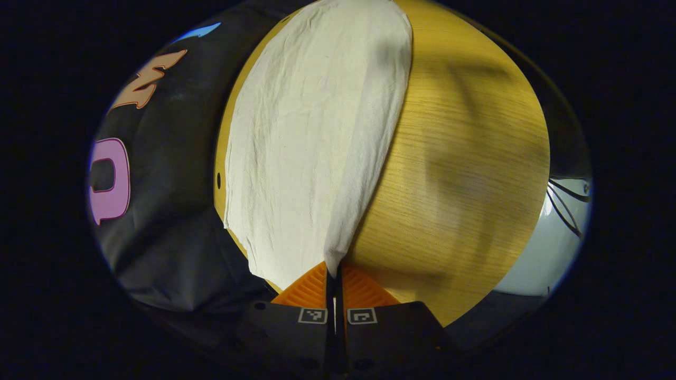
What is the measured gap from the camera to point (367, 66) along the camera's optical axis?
0.314 feet

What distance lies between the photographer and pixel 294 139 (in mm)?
156

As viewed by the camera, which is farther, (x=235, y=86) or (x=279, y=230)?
(x=235, y=86)

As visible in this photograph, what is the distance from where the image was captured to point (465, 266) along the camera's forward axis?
0.234ft

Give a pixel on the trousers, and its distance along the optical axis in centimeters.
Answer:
(311,142), 14.2 centimeters

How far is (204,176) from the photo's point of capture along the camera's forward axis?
50.4 centimetres

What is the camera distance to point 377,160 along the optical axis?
10.2cm

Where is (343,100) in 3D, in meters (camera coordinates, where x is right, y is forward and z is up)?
(0.005, 0.116, 0.085)

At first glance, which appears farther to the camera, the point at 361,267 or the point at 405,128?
the point at 361,267

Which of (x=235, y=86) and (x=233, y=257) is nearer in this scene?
(x=235, y=86)

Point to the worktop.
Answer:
(465, 173)

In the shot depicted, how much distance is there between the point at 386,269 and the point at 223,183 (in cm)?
46.2

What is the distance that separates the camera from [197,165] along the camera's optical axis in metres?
0.466

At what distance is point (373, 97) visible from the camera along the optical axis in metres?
0.095

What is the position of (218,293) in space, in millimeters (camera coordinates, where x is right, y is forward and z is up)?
(-439, 396, -416)

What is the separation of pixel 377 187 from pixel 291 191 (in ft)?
0.298

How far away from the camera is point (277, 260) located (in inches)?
7.81

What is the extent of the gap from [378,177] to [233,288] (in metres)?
0.671

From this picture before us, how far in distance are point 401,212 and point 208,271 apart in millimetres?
714
